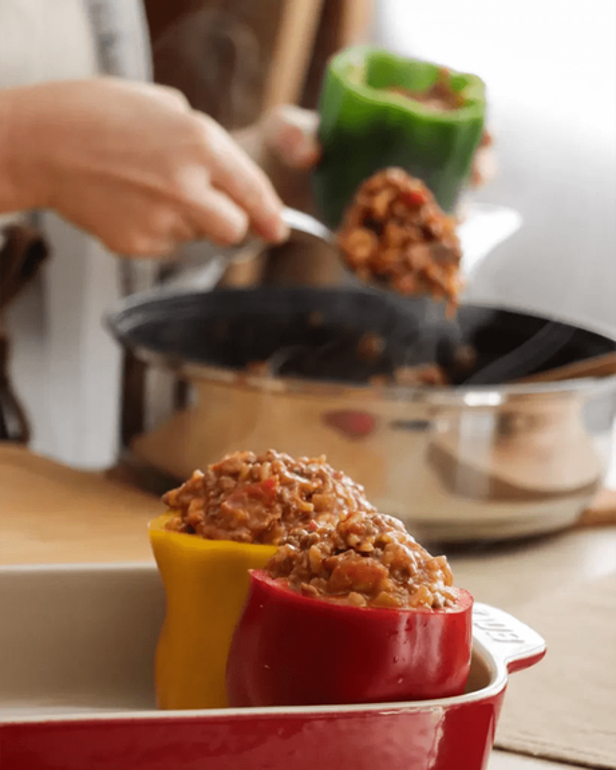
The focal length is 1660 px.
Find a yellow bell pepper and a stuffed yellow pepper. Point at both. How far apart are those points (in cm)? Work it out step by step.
Yellow bell pepper: pixel (198, 612), depth ≈ 59.4 cm
Stuffed yellow pepper: pixel (225, 556), depth ≈ 58.5 cm
Offset across the image ≈ 2.3 cm
Depth offset = 59.4 - 58.5 = 0.9 cm
Distance = √(offset across the image² + depth offset²) = √(2.3² + 0.9²) = 2.5 cm
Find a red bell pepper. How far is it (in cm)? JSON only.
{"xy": [344, 651], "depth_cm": 51.3}
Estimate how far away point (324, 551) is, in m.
0.54
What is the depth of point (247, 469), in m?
0.61
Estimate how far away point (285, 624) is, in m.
0.52
